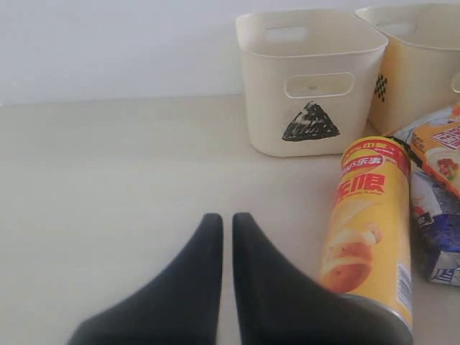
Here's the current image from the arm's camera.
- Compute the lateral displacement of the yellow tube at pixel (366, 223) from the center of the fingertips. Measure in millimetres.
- right by 104 mm
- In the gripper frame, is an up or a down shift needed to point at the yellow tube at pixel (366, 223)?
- down
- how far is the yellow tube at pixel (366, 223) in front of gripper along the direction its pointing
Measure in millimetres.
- 135 mm
